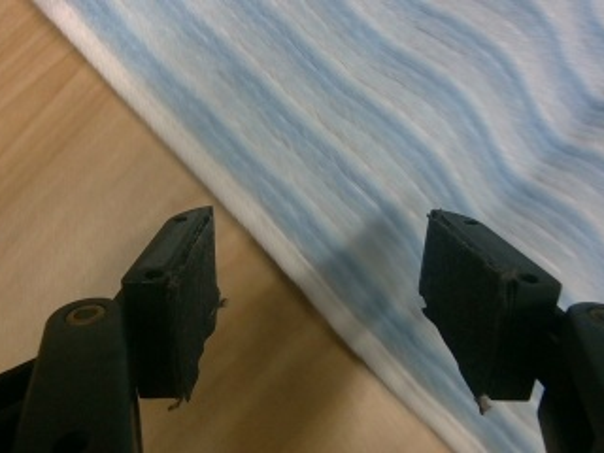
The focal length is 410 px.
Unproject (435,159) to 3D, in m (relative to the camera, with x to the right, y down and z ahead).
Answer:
(0.042, -0.021, 0.133)

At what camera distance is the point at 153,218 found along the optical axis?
0.417 feet

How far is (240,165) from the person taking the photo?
0.13 m

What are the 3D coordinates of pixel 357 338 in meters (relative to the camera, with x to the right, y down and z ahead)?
(0.017, 0.034, 0.126)

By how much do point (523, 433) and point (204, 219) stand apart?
9.8 cm

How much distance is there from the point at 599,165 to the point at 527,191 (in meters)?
0.03

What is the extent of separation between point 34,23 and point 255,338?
12.7cm

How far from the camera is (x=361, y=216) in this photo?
0.13 metres

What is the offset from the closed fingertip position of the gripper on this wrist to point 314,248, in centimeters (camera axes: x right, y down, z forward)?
(-0.1, -0.1, 1.4)

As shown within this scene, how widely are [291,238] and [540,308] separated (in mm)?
72

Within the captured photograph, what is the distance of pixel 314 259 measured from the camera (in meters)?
0.13

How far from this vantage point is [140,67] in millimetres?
132

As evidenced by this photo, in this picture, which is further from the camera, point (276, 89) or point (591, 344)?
point (276, 89)

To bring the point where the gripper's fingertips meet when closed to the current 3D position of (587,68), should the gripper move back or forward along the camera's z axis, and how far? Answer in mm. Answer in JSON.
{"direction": "forward", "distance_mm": 25}

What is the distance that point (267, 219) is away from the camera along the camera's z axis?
0.13m

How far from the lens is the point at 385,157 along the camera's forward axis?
0.13 m

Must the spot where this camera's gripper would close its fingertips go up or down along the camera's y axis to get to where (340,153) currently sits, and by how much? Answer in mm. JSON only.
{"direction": "up", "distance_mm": 31}

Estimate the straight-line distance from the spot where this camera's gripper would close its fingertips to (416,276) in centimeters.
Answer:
3.5

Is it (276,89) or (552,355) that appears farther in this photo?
(276,89)

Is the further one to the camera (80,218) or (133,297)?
(80,218)

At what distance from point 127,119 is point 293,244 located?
0.07m

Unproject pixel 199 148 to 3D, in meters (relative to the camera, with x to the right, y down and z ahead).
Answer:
(-0.033, -0.025, 0.130)

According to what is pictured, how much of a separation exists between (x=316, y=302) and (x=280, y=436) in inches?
1.62

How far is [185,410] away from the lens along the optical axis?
121 mm

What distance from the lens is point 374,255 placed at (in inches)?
5.07
